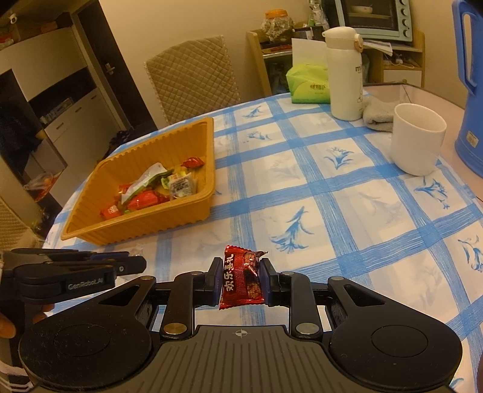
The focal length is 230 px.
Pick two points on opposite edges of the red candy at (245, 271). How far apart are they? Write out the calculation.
Actual size ≈ 3.6 cm
Edges: (242, 305), (247, 249)
Size in pixels = √((247 - 242)² + (305 - 249)²) = 56 px
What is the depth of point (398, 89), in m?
0.45
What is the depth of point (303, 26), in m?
0.92
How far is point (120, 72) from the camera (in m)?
2.34
